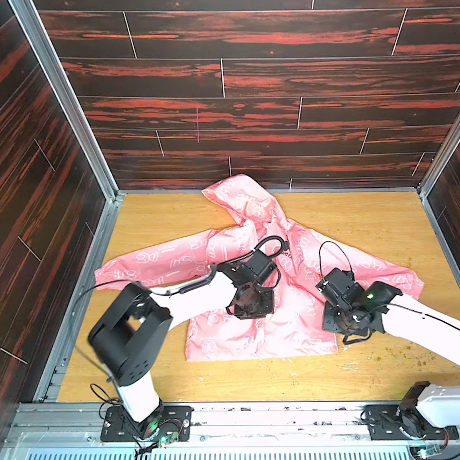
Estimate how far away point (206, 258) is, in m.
1.004
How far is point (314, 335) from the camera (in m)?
0.865
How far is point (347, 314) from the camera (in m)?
0.632
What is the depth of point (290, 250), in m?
1.029
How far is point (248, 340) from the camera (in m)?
0.856
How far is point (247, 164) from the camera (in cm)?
115.1
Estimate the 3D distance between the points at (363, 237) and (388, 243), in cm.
8.1
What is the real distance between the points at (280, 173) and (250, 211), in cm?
18.1
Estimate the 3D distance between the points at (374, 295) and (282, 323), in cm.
36.2
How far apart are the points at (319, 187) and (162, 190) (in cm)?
60.8
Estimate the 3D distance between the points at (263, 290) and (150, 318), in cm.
39.4
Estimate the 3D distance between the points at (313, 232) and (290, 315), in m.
0.282
